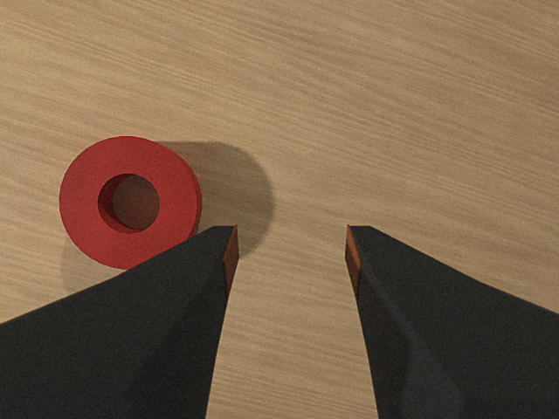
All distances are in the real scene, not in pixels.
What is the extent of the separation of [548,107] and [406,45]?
9.8 cm

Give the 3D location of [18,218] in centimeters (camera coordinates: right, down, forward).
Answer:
(-14.9, 0.5, 19.3)

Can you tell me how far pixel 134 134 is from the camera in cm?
19.4

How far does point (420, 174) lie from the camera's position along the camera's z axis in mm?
208

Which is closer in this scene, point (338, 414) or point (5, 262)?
point (5, 262)

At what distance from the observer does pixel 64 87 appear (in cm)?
19.0

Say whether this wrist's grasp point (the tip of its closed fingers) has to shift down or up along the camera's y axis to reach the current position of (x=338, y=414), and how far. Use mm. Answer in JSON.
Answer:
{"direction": "down", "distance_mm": 120}

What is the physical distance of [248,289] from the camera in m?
0.205

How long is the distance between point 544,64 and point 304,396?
0.838 ft

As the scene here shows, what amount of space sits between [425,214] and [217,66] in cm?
15.3

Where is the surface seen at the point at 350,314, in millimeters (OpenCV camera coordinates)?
(44, 66, 211)

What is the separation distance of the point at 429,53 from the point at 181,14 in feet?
0.484

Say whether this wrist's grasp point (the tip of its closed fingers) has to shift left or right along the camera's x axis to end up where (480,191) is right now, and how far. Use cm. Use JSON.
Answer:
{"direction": "right", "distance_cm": 12.2}

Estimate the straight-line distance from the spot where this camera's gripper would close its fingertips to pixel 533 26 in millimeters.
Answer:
217

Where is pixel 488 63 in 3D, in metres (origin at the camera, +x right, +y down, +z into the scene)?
(0.128, -0.089, 0.206)

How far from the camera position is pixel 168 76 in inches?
7.62

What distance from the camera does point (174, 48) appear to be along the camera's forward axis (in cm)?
19.3

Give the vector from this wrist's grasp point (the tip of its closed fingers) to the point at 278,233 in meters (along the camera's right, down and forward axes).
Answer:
(-0.005, 0.004, 0.093)

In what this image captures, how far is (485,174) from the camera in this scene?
0.211 meters

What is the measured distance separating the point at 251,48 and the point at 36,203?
0.501 feet

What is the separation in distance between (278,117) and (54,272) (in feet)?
0.521

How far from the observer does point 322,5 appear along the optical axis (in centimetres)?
19.7

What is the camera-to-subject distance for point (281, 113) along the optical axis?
19.9 centimetres
